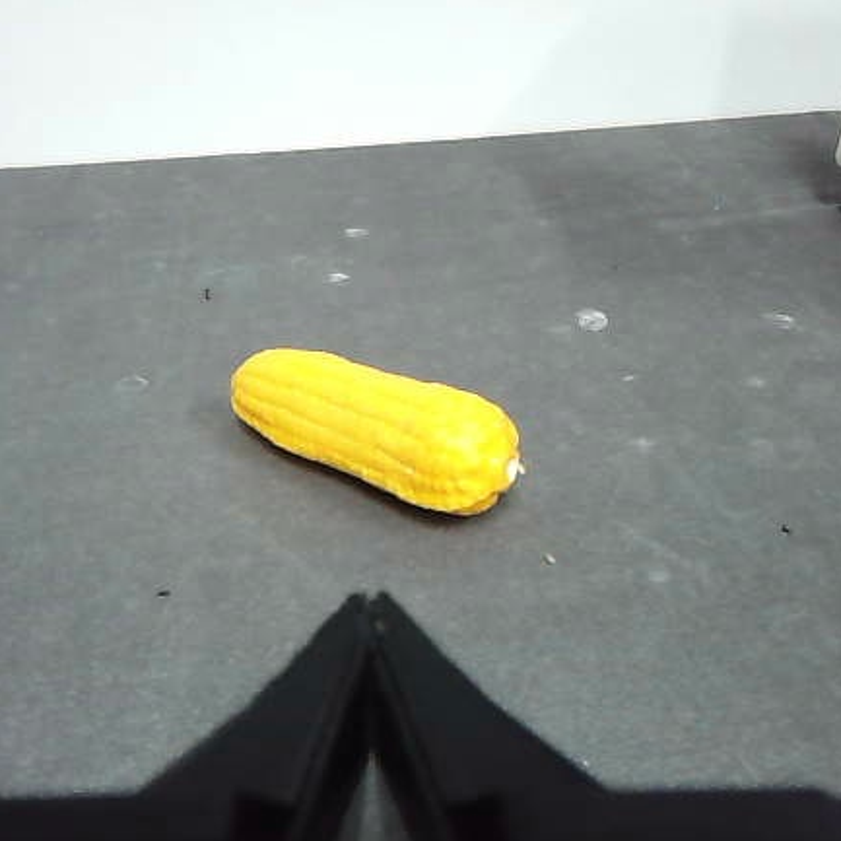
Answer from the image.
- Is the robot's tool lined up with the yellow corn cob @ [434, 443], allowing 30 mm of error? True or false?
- false
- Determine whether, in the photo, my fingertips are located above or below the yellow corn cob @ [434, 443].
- below
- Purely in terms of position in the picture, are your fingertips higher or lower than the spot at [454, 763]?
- higher
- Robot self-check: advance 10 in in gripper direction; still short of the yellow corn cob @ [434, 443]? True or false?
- false
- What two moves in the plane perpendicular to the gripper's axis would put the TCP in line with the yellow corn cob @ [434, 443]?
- 22 mm right and 35 mm down
